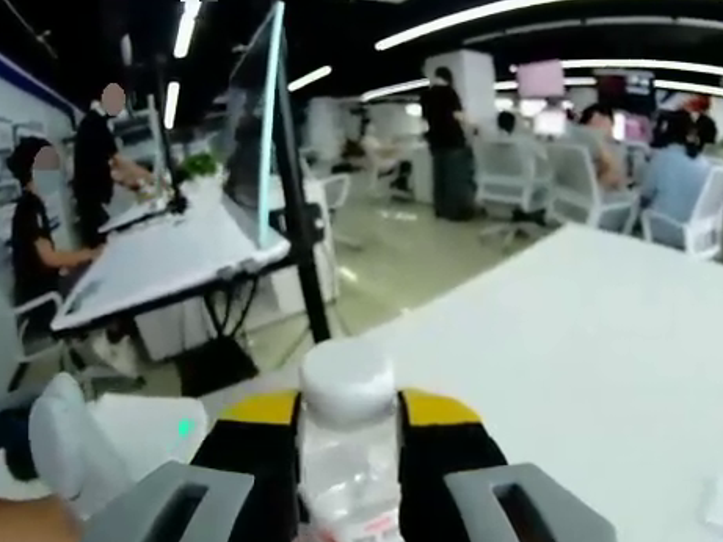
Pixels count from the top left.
[INFO] estimated depth of the surface at (396,148) (m): 4.02
[INFO] estimated depth of the surface at (537,279) (m): 0.50
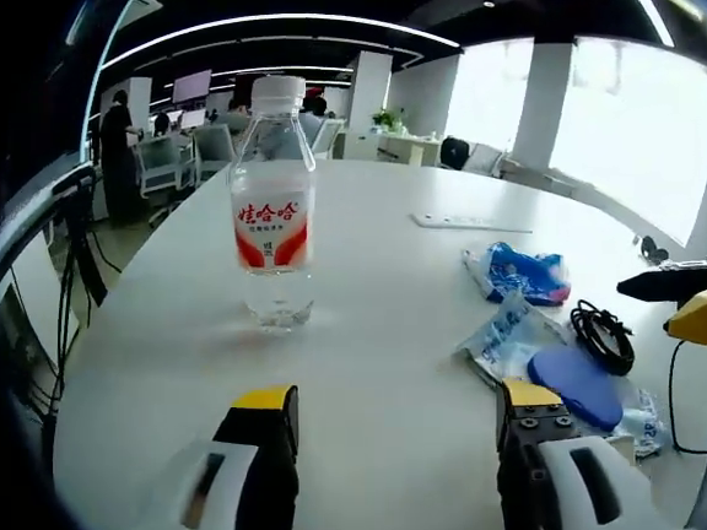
[INFO] estimated depth of the surface at (359,357) (m): 0.18
[INFO] estimated depth of the surface at (246,226) (m): 0.14
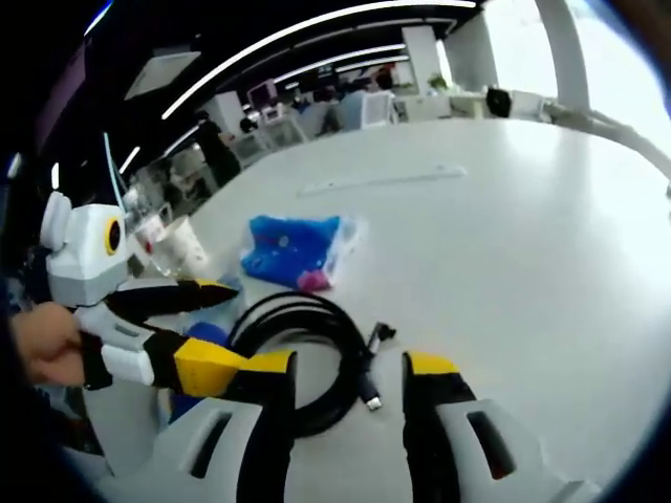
[INFO] estimated depth of the surface at (308,209) (m): 0.34
[INFO] estimated depth of the surface at (288,387) (m): 0.08
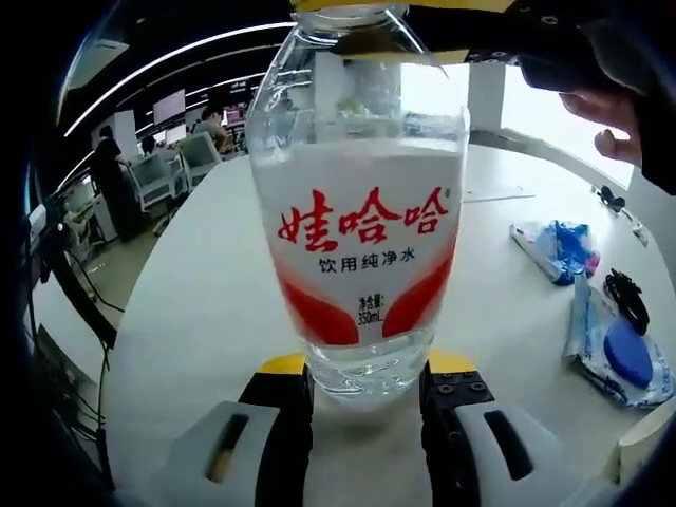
[INFO] estimated depth of the surface at (378,425) (m): 0.09
[INFO] estimated depth of the surface at (233,251) (m): 0.21
